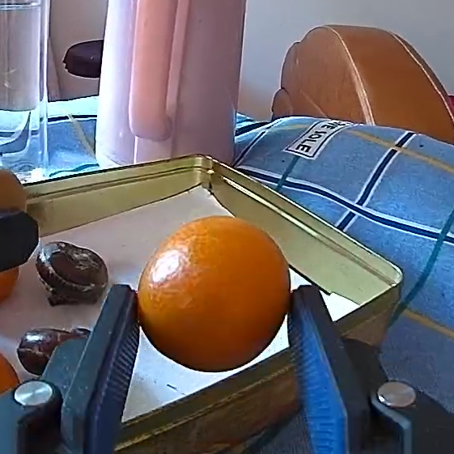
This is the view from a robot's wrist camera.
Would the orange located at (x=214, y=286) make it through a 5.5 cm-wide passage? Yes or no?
Yes.
